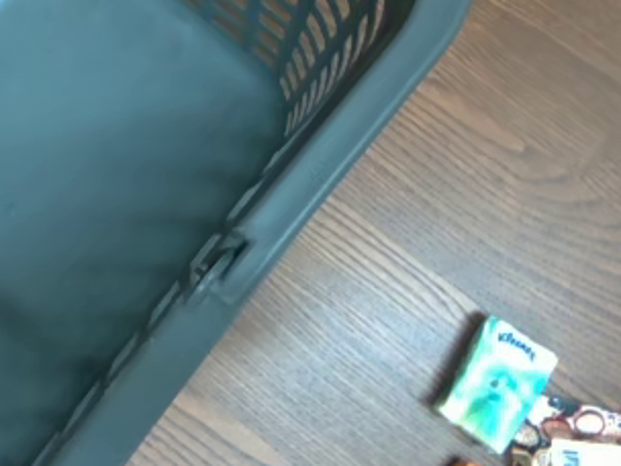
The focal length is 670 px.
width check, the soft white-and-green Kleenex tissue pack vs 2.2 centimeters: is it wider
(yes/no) Yes
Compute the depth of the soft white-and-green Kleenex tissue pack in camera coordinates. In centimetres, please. 44.5
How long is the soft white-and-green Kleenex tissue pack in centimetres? 7.4
